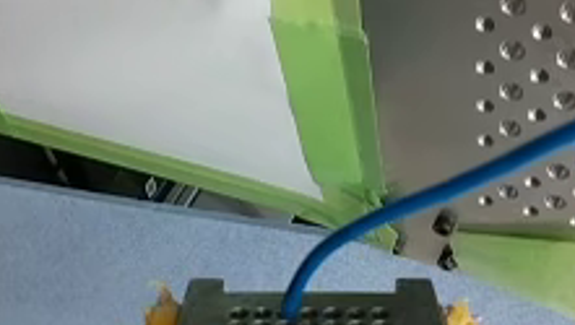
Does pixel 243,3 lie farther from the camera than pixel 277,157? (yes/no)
No
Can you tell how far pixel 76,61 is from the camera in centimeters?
44.3 cm
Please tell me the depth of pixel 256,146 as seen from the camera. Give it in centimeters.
42.3 cm
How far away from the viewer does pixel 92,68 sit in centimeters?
44.2 cm
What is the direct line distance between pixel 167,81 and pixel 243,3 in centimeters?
8.8 cm
